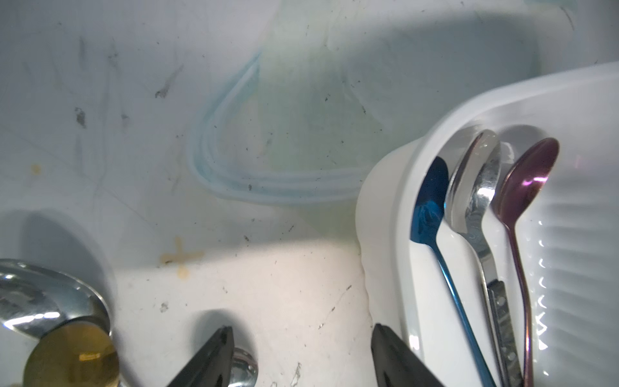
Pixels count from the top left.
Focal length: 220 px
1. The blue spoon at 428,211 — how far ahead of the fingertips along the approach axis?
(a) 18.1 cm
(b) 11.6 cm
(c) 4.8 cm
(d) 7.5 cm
c
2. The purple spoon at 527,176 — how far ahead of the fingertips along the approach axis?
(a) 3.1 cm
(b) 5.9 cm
b
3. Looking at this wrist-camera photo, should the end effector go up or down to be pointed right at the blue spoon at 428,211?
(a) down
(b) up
b
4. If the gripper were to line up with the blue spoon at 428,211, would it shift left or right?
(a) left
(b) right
b
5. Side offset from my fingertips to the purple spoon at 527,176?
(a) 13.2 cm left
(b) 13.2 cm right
b
